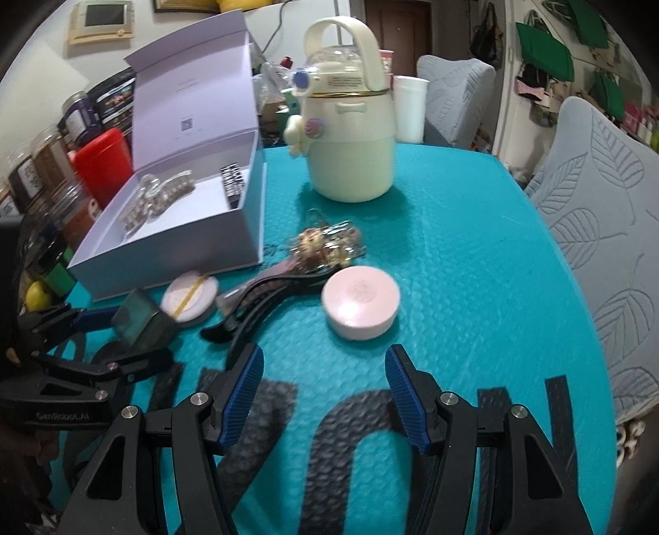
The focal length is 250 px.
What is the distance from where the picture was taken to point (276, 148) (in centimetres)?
37.2

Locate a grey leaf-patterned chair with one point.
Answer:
(609, 230)

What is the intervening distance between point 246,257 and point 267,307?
58 mm

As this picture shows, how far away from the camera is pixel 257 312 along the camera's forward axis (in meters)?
0.16

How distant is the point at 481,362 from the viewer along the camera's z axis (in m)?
0.14

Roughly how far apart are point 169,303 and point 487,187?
374mm

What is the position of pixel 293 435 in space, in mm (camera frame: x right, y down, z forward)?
(-18, 88, 125)

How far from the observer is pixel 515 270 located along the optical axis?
18.1 centimetres

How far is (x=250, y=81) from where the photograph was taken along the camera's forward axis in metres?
0.28

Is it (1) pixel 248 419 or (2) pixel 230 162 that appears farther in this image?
(2) pixel 230 162

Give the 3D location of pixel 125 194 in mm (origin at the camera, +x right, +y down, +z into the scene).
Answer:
(-298, -129, 278)

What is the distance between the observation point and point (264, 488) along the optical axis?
0.339 ft

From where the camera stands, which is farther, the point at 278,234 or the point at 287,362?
the point at 278,234

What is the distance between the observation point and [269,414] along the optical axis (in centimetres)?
13.3

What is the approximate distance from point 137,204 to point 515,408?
408mm

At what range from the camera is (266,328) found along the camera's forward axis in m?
0.17

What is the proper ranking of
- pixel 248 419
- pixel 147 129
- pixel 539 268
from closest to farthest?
pixel 248 419 → pixel 539 268 → pixel 147 129

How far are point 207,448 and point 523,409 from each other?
0.10m
